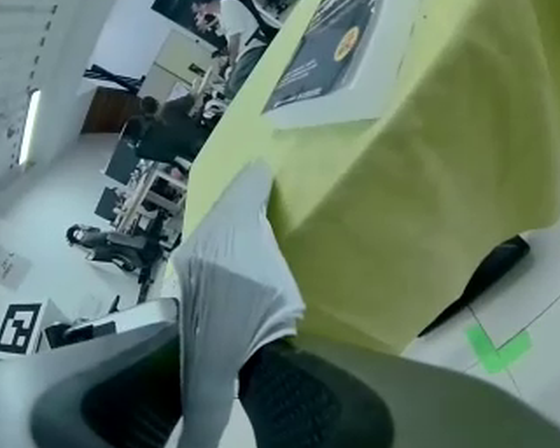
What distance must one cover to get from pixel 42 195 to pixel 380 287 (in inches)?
194.47

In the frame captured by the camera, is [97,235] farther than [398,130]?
Yes

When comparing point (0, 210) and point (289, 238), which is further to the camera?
point (0, 210)

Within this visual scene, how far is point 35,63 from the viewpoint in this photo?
2.160m

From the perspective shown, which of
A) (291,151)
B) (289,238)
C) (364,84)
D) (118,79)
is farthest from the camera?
(118,79)

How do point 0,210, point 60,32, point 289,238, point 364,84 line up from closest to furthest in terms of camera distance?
point 364,84, point 289,238, point 60,32, point 0,210

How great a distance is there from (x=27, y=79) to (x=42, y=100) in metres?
0.576

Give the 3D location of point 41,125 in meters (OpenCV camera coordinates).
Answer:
(-3.810, -1.586, 2.996)

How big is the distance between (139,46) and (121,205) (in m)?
4.560

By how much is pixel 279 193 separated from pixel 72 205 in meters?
4.711

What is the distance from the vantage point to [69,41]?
2.399m

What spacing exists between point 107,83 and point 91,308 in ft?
16.544

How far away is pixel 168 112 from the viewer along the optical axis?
6.504 ft

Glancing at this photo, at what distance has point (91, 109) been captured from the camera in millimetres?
4577

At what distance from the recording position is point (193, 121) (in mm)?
2145

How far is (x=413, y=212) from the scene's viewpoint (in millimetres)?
269

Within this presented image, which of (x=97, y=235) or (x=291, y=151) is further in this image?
(x=97, y=235)

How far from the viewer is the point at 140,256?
320.8 cm

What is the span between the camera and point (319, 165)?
247 mm

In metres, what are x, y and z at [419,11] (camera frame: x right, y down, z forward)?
(0.140, -0.189, 0.198)

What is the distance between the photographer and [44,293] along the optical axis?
99.44 inches

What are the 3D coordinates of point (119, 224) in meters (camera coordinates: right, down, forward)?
(-2.120, 0.044, 3.115)

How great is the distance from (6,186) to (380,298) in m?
5.095
